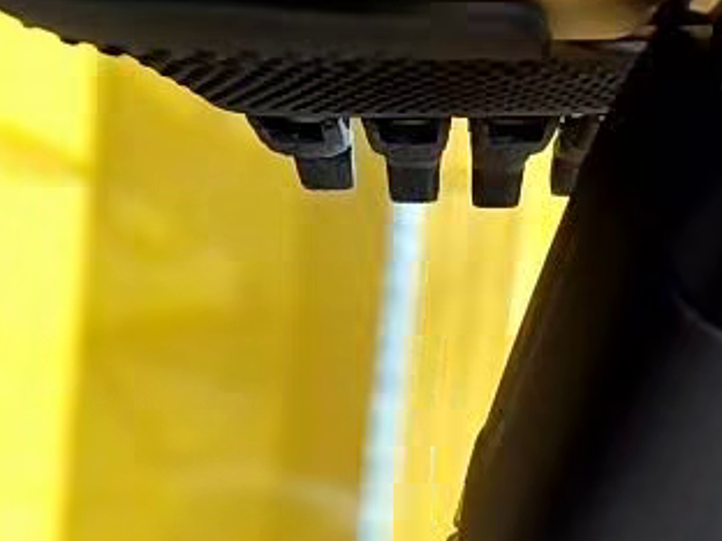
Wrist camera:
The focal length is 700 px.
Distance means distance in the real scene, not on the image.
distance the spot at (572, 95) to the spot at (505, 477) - 5 cm.
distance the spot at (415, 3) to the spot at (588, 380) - 4 cm.
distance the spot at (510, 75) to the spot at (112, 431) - 59 cm.
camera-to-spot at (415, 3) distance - 6 cm.
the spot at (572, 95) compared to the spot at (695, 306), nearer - The spot at (695, 306).
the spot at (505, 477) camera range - 8 cm.
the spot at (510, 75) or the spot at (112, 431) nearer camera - The spot at (510, 75).
